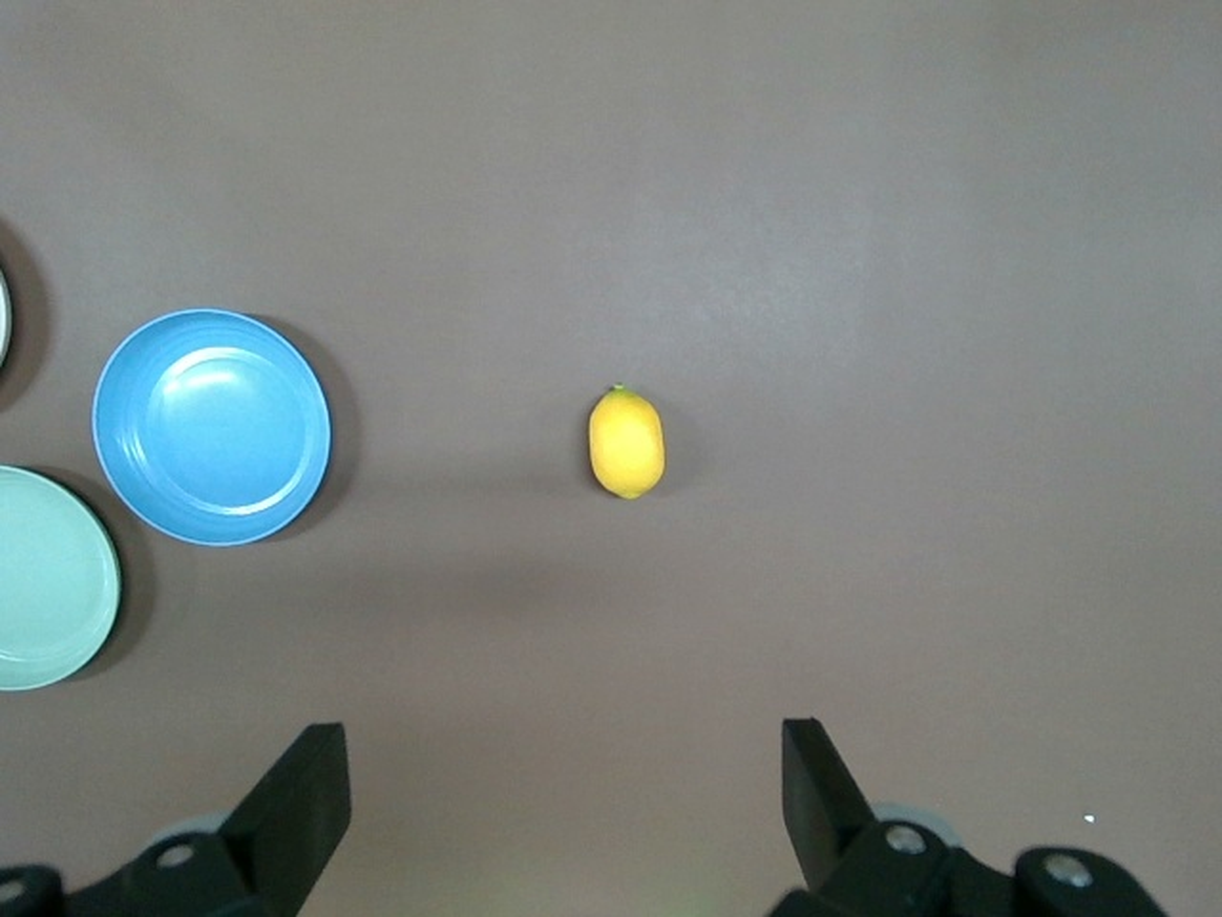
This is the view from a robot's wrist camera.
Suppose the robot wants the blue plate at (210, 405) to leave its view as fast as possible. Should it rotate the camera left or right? right
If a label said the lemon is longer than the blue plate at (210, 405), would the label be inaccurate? yes
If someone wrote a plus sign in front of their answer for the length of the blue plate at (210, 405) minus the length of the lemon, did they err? no
